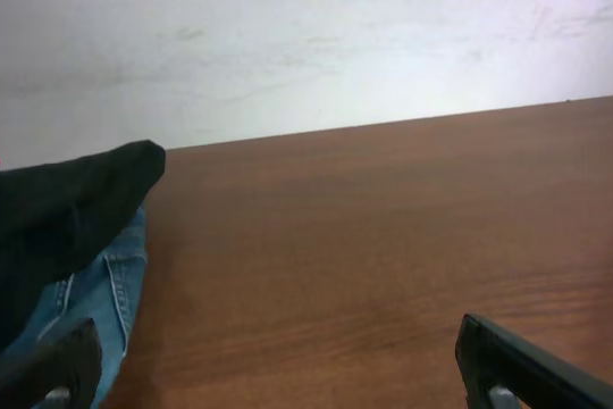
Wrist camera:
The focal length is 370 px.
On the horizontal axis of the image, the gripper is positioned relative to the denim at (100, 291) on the right.
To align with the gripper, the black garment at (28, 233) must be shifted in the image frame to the right.
